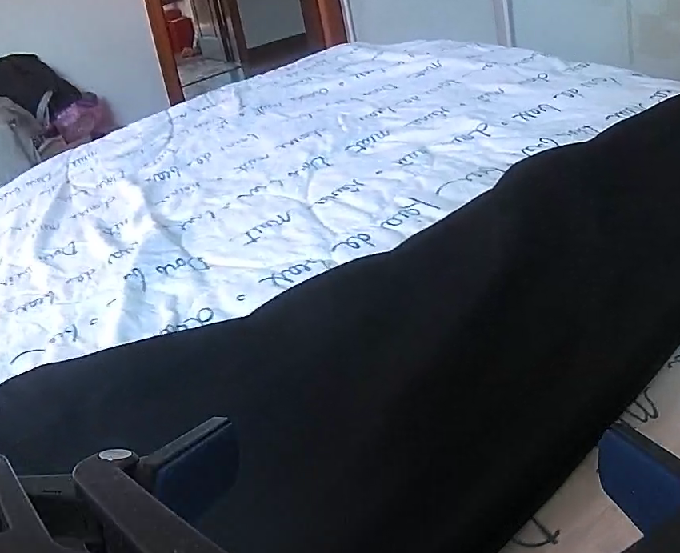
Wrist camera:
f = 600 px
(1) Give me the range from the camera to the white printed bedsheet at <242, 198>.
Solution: 0.42 m
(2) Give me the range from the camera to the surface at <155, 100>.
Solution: 2.50 m
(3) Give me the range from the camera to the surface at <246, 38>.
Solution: 4.11 m
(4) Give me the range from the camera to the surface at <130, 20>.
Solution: 2.31 m
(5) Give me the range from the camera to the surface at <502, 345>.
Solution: 0.22 m
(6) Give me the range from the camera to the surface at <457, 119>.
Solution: 0.46 m
